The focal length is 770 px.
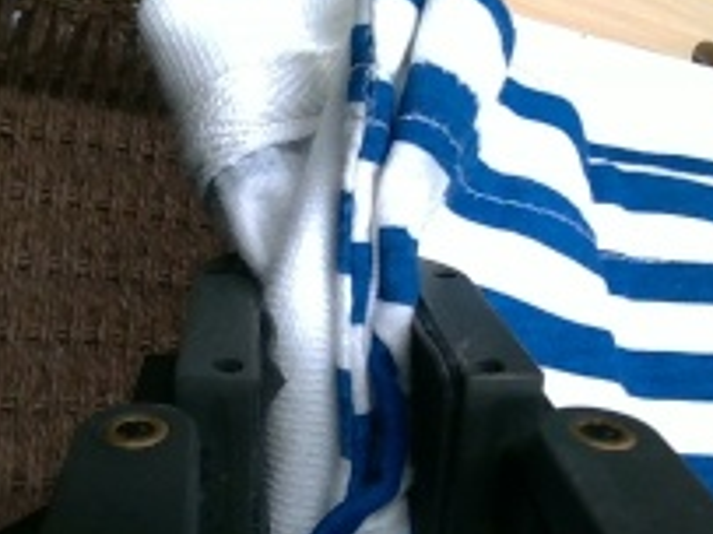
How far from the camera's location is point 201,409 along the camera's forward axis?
0.257 ft

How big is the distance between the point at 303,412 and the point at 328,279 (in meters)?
0.017

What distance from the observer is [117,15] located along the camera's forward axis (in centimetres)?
30.6

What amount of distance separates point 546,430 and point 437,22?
0.060 m

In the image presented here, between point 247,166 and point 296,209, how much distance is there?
11 mm

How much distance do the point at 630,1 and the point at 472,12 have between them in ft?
1.522

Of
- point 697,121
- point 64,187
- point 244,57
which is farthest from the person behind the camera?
point 697,121

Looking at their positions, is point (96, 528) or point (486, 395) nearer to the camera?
point (96, 528)

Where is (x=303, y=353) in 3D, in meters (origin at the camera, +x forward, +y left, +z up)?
(0.092, 0.007, -0.011)

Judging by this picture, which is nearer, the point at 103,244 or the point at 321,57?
the point at 321,57

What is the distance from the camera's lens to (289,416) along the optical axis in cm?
9.1

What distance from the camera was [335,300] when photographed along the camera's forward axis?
9.4 centimetres

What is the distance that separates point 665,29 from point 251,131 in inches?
19.97

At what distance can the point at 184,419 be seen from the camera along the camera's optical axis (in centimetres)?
7.4

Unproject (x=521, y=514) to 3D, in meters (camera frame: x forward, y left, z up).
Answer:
(0.081, -0.017, -0.026)

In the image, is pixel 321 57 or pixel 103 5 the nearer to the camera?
pixel 321 57

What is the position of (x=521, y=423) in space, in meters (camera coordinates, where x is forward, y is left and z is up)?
(0.081, -0.017, -0.016)

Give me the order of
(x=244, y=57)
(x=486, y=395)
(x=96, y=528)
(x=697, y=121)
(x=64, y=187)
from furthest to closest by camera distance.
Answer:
1. (x=697, y=121)
2. (x=64, y=187)
3. (x=244, y=57)
4. (x=486, y=395)
5. (x=96, y=528)

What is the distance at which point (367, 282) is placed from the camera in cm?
9.5

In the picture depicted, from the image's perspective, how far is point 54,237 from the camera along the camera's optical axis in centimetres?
27.5

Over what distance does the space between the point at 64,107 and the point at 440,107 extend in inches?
8.85

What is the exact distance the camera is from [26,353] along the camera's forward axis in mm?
260

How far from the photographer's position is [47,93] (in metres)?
0.288
